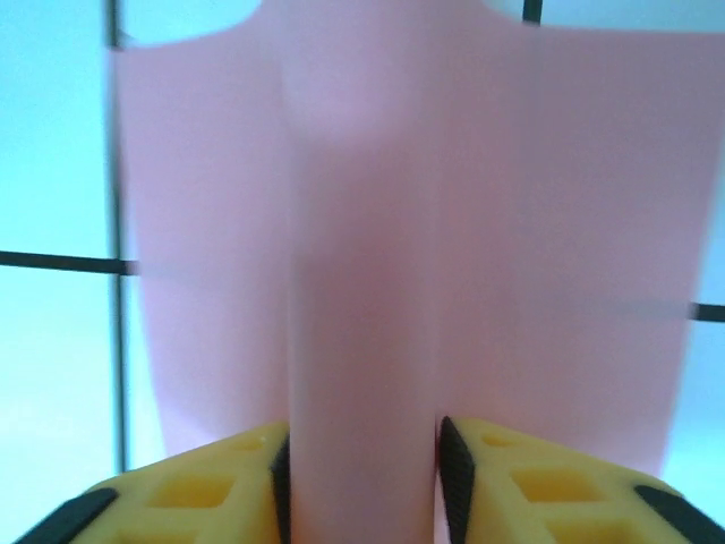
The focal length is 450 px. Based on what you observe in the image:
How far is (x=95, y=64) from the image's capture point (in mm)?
111

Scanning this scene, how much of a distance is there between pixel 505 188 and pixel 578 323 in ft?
0.119

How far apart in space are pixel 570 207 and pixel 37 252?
13.8 cm

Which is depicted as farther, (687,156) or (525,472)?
(687,156)

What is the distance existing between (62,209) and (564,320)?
0.131 metres

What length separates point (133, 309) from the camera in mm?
120

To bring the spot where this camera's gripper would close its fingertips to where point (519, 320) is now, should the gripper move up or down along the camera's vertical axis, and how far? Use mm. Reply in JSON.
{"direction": "up", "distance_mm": 24}

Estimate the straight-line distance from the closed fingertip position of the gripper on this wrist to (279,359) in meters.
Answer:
0.035

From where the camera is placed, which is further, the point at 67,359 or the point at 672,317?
the point at 67,359

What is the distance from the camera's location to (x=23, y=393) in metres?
0.128

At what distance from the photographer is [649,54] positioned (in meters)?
0.096

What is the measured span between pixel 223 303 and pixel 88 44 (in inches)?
2.87

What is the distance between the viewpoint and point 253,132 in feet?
0.357

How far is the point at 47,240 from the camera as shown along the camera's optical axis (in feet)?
0.394

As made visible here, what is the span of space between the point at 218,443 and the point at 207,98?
3.16 inches

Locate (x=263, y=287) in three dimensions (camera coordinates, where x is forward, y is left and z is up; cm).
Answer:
(11.4, 2.5, -0.3)

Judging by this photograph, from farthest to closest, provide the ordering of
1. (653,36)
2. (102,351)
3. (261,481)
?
(102,351), (653,36), (261,481)

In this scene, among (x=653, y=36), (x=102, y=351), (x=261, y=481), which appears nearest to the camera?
(x=261, y=481)

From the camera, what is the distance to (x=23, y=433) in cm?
12.9

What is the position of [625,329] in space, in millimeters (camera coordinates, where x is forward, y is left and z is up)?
(104, -62, -12)

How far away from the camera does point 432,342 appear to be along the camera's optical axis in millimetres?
107

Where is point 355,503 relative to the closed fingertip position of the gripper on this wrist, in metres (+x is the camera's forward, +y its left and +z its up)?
(-0.016, 0.003, -0.005)

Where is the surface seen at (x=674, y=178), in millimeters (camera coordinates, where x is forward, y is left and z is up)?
(98, -69, 22)

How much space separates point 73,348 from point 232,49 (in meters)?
0.091

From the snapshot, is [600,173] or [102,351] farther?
[102,351]

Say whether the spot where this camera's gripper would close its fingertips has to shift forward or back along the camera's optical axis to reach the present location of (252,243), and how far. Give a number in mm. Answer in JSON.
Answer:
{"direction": "forward", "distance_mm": 20}

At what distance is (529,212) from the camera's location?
0.103 metres
